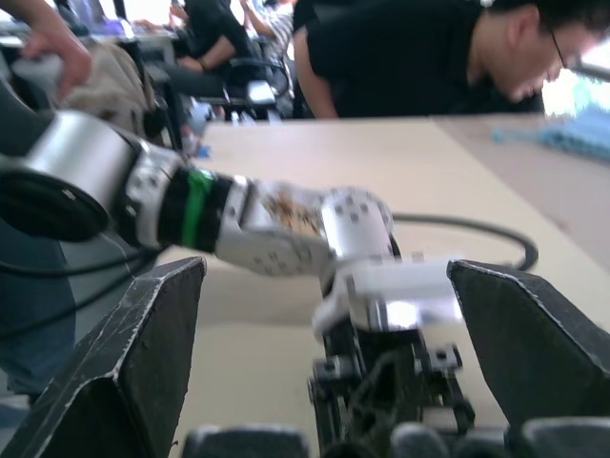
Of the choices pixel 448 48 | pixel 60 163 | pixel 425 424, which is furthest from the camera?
pixel 448 48

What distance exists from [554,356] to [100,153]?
24.4 cm

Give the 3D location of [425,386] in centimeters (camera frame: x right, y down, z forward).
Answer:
(5.0, 6.9, 16.0)

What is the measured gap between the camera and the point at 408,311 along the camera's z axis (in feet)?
0.49

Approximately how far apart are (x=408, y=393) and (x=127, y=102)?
4.265 feet

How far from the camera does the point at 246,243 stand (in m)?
0.24

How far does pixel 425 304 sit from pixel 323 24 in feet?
2.77

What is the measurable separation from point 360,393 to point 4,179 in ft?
0.72

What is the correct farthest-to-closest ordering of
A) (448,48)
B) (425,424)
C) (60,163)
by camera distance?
(448,48)
(60,163)
(425,424)

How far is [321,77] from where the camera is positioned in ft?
2.82

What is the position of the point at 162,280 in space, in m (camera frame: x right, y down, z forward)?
(-0.030, 0.011, 0.076)

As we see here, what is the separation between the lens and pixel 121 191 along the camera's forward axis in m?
0.23

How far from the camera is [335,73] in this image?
84.9 cm

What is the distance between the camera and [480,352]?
0.09 metres

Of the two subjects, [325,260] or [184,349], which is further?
[325,260]

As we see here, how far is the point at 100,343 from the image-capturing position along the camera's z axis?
61mm

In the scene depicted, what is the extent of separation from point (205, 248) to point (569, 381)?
0.703 ft

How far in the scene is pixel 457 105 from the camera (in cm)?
84.5

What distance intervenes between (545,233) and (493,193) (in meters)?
0.09

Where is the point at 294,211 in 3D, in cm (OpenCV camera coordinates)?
(-0.9, -1.0, 24.4)

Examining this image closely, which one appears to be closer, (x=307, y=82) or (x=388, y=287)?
(x=388, y=287)

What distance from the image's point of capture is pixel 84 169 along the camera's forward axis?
8.54 inches

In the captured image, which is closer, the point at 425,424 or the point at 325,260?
the point at 425,424
